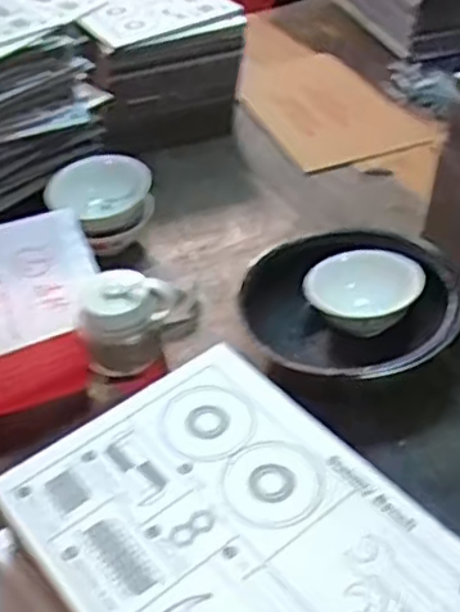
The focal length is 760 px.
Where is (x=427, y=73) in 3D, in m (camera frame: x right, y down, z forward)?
(0.376, -0.445, 1.492)

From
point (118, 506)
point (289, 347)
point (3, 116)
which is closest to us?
point (118, 506)

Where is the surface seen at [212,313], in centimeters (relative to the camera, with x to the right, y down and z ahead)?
(-2.3, 1.0, 101.0)

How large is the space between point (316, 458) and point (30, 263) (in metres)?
0.499

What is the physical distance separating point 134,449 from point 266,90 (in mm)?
1078

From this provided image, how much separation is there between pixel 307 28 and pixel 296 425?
1.358 metres

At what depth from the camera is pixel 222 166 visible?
129.2 centimetres

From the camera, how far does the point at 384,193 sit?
1.219 meters

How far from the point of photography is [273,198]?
1196mm

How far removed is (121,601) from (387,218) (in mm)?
826

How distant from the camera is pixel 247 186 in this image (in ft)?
4.117

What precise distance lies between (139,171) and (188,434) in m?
0.590

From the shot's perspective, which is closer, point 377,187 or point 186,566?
point 186,566

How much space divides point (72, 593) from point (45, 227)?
0.546 meters

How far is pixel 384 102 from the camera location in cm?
139.7

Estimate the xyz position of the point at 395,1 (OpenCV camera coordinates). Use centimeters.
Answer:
(33.7, -62.5, 159.7)

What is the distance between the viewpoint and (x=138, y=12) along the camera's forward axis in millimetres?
1251

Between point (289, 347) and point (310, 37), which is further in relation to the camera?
point (310, 37)

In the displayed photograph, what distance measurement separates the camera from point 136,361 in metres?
0.772

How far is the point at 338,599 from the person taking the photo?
496 millimetres

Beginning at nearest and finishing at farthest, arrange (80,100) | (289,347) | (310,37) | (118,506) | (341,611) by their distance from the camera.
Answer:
1. (341,611)
2. (118,506)
3. (289,347)
4. (80,100)
5. (310,37)

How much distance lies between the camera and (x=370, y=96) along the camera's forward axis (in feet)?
4.637

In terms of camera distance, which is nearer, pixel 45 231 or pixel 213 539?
pixel 213 539
